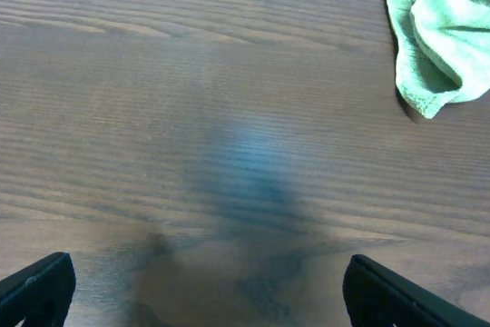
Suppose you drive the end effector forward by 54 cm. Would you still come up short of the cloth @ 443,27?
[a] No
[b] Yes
[a] No
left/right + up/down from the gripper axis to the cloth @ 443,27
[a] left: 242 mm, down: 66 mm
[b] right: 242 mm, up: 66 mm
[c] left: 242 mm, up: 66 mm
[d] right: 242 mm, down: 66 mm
[b] right: 242 mm, up: 66 mm
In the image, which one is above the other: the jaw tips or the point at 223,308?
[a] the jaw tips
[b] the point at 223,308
[a] the jaw tips
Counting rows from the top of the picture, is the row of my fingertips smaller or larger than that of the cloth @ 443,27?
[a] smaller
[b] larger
[b] larger
